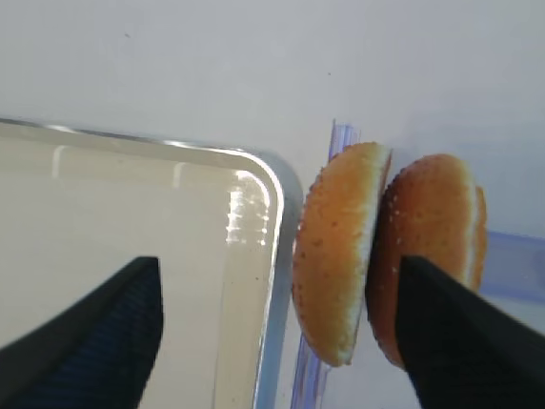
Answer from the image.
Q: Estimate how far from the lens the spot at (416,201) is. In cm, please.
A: The depth is 17.7 centimeters.
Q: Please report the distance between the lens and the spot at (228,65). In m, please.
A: 0.274 meters or so.
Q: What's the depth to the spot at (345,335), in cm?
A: Roughly 15.8 centimeters.
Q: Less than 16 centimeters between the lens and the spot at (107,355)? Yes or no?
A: Yes.
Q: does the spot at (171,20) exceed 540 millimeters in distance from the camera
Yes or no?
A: No.
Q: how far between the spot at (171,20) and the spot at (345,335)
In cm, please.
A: About 21.4 centimeters, straight-line.
